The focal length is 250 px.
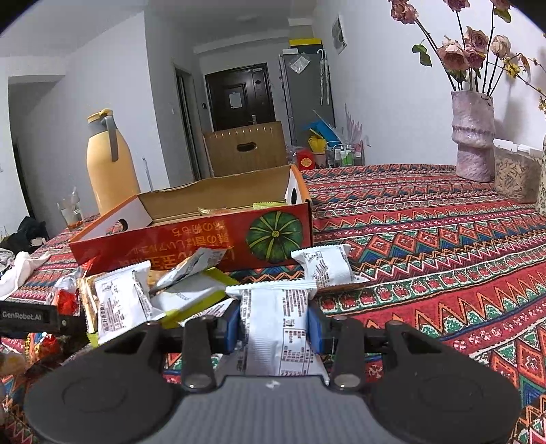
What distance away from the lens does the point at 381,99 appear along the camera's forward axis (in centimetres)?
131.0

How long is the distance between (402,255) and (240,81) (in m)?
4.96

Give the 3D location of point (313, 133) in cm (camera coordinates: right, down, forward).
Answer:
(44.8, -129.2, 269.3)

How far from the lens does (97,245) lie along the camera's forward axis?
0.27 metres

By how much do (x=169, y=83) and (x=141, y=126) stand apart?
0.84 meters

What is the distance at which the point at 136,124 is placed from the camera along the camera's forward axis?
2358 mm

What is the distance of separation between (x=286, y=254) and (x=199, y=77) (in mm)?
4859

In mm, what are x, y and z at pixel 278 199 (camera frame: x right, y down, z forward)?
(8, -87, 474)

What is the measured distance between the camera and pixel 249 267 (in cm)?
28.1

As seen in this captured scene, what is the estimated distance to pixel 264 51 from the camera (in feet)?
12.18

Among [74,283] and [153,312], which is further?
[74,283]

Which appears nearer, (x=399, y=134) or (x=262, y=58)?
(x=399, y=134)

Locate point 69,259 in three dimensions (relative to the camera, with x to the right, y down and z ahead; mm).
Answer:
(-426, 27, 404)

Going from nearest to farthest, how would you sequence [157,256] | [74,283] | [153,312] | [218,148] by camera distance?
[153,312] < [74,283] < [157,256] < [218,148]

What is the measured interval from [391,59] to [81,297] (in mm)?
1580

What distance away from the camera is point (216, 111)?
4.33 m

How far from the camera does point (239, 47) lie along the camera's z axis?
3.65 meters

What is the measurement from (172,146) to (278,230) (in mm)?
3097

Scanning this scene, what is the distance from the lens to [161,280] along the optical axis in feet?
0.73

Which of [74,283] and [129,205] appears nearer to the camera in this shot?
[74,283]

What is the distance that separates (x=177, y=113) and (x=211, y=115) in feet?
5.20

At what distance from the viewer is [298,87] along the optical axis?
259.5 cm

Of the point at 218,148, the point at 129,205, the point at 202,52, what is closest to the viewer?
the point at 129,205
